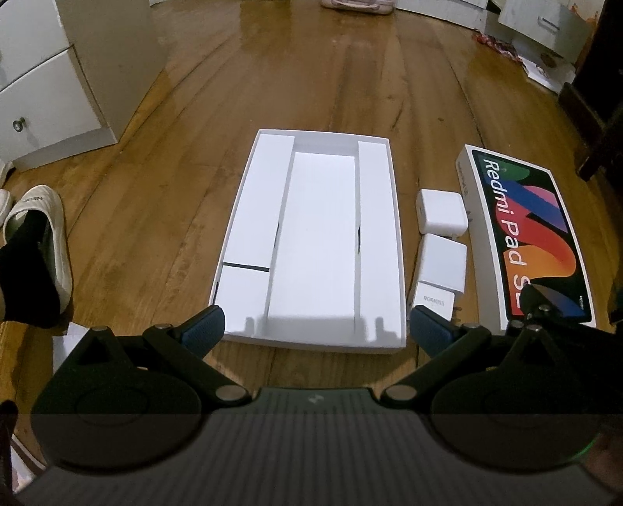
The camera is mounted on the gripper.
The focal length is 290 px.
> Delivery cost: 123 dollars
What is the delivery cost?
The delivery cost is 123 dollars.
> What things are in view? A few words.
Open white box, tablet box, small white items, shoe, drawers, gripper
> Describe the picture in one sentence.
A black gripper faces an open white box on a wooden floor, with small white items and a colourful tablet box to its right.
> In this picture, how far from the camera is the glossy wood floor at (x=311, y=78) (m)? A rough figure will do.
0.50 metres
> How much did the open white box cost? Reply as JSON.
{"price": null, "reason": "can't tell from the photo"}
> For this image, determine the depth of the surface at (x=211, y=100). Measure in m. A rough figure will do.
0.46 metres
